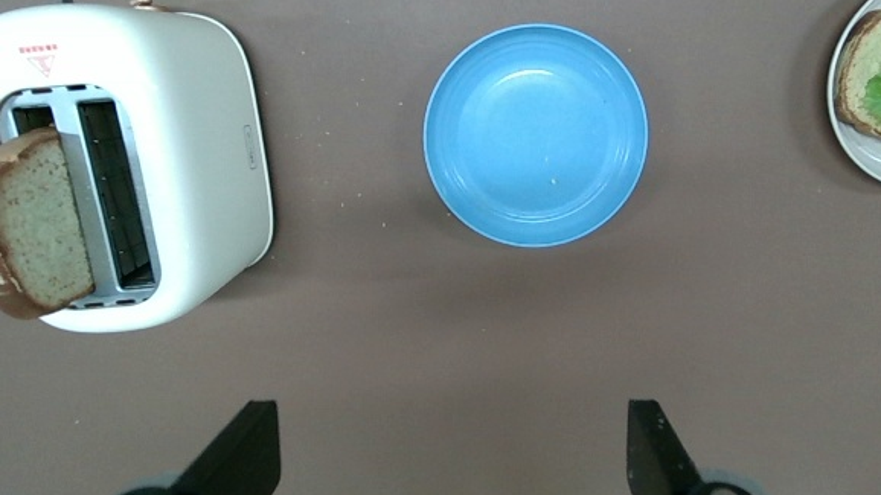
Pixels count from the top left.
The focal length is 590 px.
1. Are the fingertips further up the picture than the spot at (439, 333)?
No.
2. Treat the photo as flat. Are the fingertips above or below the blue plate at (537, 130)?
In the photo, the fingertips are below the blue plate at (537, 130).
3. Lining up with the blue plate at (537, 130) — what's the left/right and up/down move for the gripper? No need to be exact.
Jog 5 cm right and 8 cm up.
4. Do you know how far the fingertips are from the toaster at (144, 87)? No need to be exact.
That's about 33 cm.
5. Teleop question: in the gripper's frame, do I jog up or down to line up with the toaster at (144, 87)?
It's up.
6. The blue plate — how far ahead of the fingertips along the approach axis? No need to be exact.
Roughly 38 cm ahead of the tips.
